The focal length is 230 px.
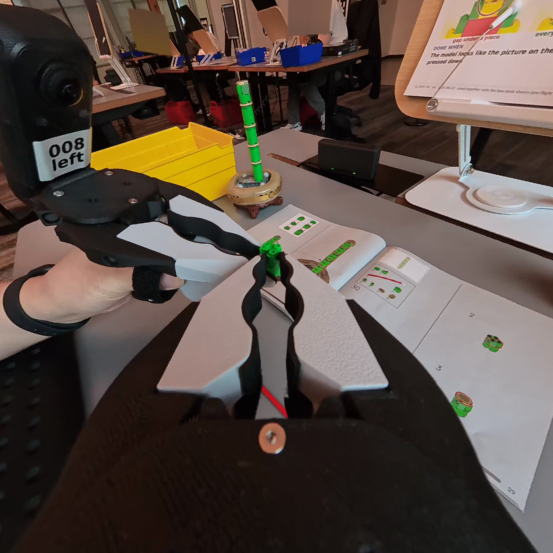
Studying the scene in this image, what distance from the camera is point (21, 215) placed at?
2.103m

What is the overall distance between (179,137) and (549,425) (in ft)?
2.402

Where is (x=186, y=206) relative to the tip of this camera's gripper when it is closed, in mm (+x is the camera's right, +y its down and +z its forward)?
(-68, -41, 26)

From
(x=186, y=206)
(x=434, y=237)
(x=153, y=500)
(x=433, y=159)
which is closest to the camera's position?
(x=153, y=500)

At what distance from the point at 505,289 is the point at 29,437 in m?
0.483

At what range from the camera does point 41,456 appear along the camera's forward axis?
18.5 centimetres

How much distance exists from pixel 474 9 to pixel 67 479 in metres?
0.470

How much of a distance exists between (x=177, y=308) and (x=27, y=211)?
291.2 cm

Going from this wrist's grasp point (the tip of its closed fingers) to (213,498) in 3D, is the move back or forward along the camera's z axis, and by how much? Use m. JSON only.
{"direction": "back", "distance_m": 0.111}

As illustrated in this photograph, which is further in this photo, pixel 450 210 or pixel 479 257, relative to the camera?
pixel 450 210

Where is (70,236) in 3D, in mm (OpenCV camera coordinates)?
(-120, -24, 135)

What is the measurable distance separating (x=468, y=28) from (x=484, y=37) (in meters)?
0.024

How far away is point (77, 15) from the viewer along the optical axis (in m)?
4.458

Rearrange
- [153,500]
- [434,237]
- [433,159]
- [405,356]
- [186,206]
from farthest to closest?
[433,159]
[434,237]
[186,206]
[405,356]
[153,500]

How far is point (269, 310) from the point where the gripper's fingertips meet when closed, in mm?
138

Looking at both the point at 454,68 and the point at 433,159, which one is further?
the point at 433,159

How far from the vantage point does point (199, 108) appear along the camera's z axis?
4387 millimetres

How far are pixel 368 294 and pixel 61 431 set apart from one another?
0.321 meters

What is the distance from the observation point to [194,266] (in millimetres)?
144

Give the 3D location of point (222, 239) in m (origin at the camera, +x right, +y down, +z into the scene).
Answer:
(-0.041, -0.028, 0.174)

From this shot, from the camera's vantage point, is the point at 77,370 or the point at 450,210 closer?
the point at 77,370

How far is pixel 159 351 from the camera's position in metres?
0.074

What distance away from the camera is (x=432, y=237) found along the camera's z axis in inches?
12.94

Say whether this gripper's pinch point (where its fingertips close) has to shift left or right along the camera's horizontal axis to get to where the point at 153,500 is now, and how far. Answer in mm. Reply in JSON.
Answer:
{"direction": "left", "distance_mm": 21}

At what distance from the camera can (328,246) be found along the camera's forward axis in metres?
0.332

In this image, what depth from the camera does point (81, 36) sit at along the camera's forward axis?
4.441m

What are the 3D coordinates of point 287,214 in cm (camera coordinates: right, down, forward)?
(1.9, -11.1, 41.6)
